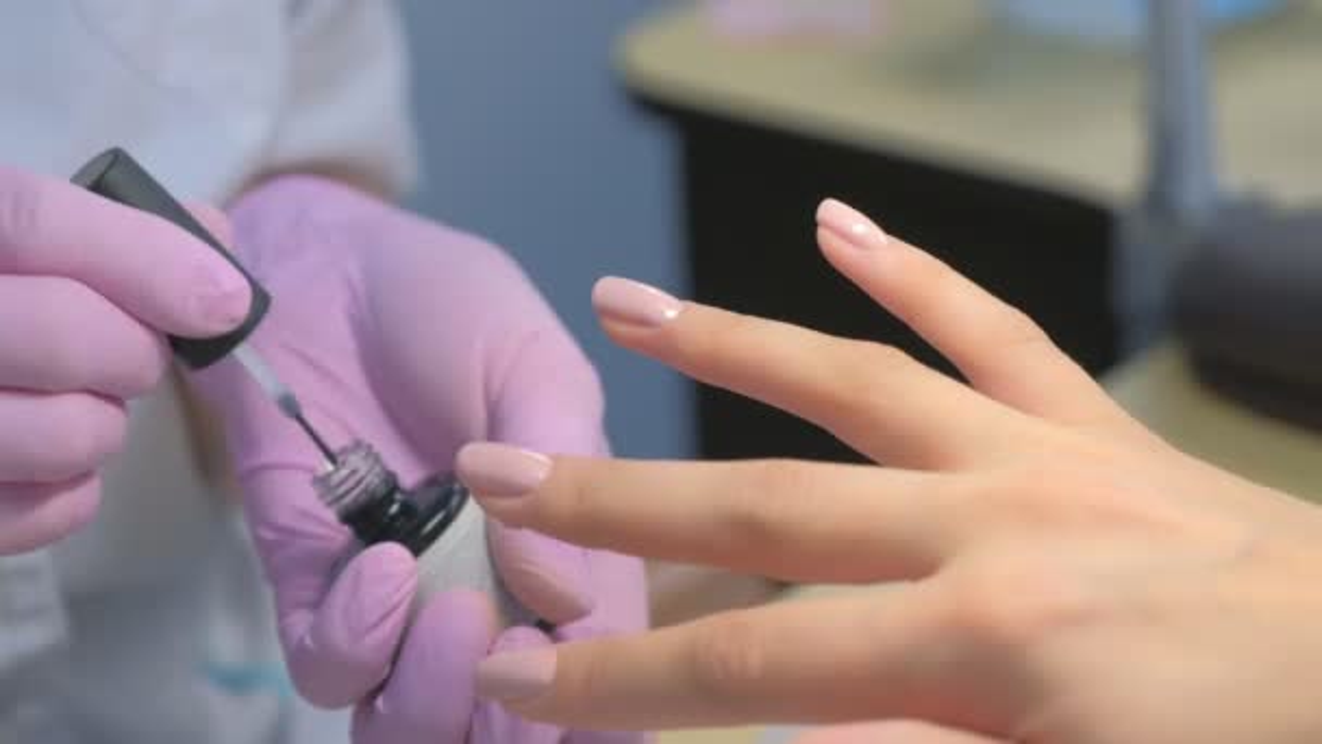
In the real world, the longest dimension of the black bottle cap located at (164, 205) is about four centimetres.
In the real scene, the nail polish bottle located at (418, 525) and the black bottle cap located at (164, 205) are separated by six centimetres, point to point.
